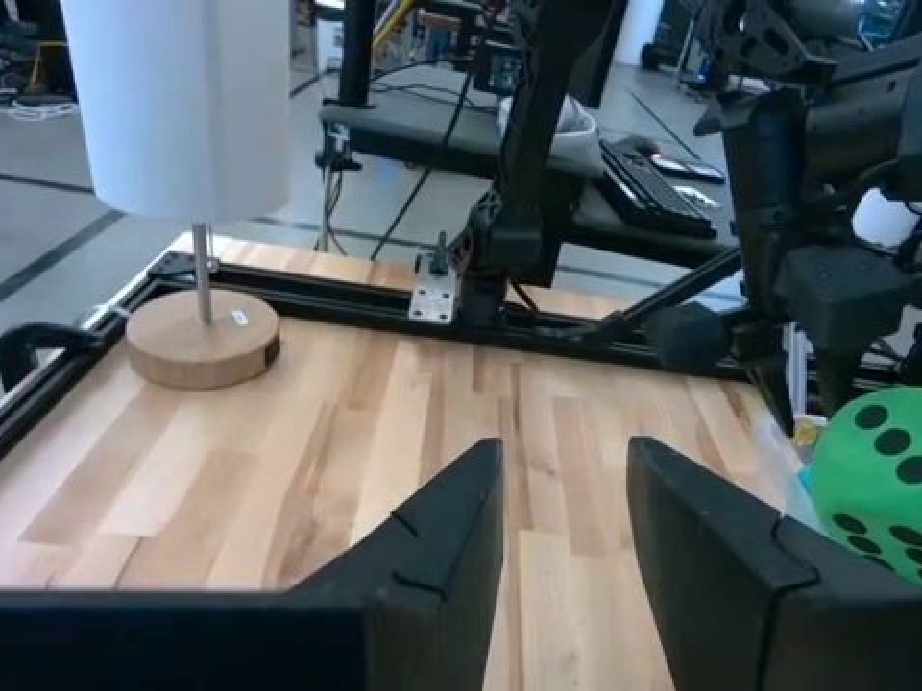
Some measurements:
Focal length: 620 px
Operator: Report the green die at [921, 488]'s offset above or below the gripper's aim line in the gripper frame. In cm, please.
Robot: Down: 10.3 centimetres.
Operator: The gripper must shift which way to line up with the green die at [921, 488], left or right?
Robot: Right.
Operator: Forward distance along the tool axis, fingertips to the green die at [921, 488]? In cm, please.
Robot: 15.2 centimetres.
